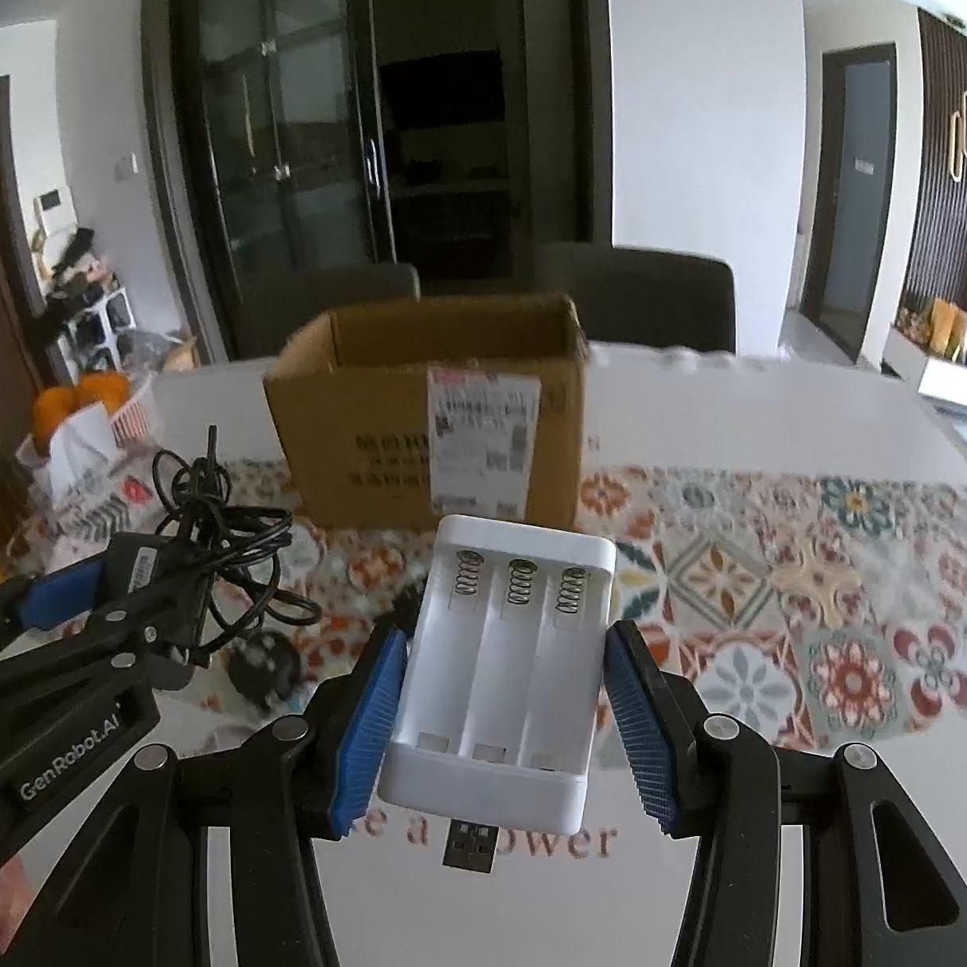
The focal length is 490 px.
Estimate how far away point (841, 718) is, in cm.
25.5
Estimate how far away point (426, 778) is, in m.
0.09
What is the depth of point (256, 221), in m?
1.40
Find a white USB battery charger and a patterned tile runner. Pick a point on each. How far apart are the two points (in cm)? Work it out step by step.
White USB battery charger: at (501, 677), depth ~ 10.9 cm
Patterned tile runner: at (777, 589), depth ~ 34.4 cm
Offset in the image plane ~ 21.8 cm
Depth offset = 34.4 - 10.9 = 23.5 cm
Distance = sqrt(offset in the image plane**2 + depth offset**2) = sqrt(21.8**2 + 23.5**2) = 32.1 cm
